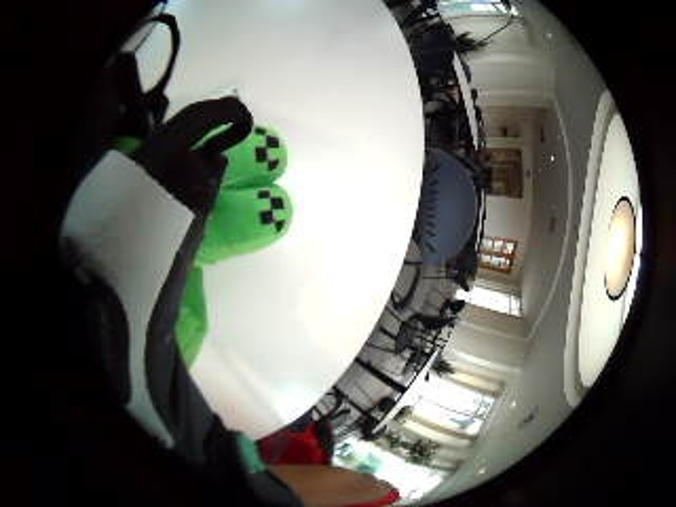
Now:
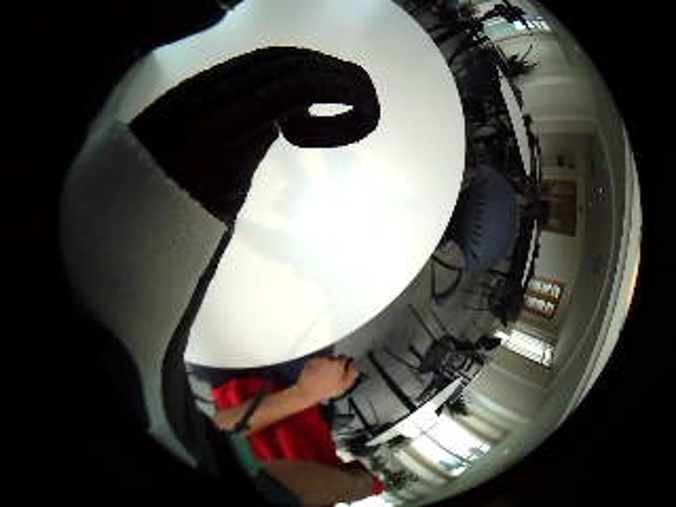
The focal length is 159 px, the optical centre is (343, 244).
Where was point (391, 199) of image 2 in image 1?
[322, 260]
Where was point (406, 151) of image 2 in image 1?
[341, 155]
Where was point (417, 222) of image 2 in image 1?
[369, 274]
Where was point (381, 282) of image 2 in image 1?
[331, 365]
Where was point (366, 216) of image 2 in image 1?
[280, 309]
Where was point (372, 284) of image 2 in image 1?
[320, 373]
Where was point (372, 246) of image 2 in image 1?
[305, 340]
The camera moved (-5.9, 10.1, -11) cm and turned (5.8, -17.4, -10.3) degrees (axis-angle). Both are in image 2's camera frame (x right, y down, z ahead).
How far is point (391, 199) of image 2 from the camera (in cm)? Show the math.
Match in image 1: (322, 260)
Lens distortion: small
Corrected for the turn = (322, 260) rotated by (-5.8, 17.4, 10.3) degrees = (366, 277)
Shift in y = 277 − 199 = 78 px
Pixels from centre = 277 − 244 = 33 px
Depth = (focal length × move down − pixels from centre × move ahead) ÷ shift = (159 × 10.1 − 33 × (-11)) ÷ 78 = (1605.9 − (-363)) ÷ 78 = 1968.9 ÷ 78 = 25.2 cm
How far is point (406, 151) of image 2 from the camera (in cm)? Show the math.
Match in image 1: (341, 155)
Lens distortion: too large to triangulate
Depth ≈ 24.7 cm
